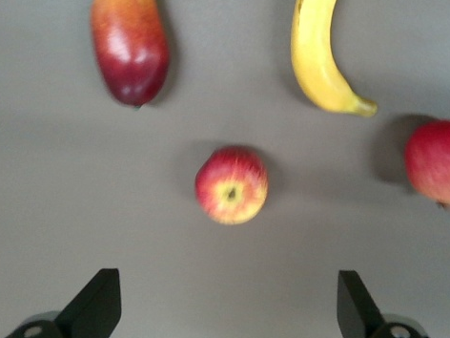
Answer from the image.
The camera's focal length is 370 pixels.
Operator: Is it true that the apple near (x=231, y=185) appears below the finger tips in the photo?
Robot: No.
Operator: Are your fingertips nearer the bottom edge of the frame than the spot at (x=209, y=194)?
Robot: Yes.
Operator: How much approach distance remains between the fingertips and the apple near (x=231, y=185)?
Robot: Roughly 18.3 cm ahead of the tips.
